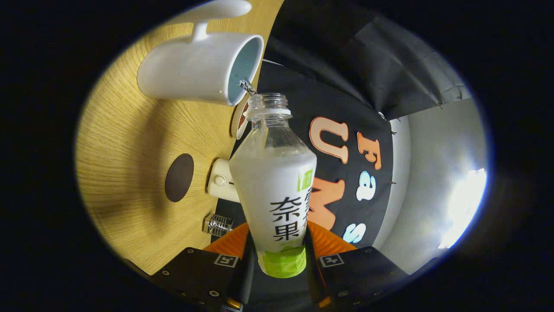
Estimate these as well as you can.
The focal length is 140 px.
Prompt: How far back from the lens is the spot at pixel [276, 120]?
Response: Roughly 84 millimeters from the viewpoint.

Prompt: does the spot at pixel [371, 151] sit further than 2000 millimeters away from the lens
Response: no

Prompt: How far would I have to move to get from the spot at pixel [276, 120] to the spot at pixel [273, 258] in a straight line?
Response: That's roughly 126 millimeters.

Prompt: Who's farther from the camera here, the spot at pixel [385, 127] or the spot at pixel [353, 170]?
Response: The spot at pixel [385, 127] sits farther back.

Prompt: What's the depth to the spot at pixel [285, 146]?
Response: Roughly 78 millimeters.

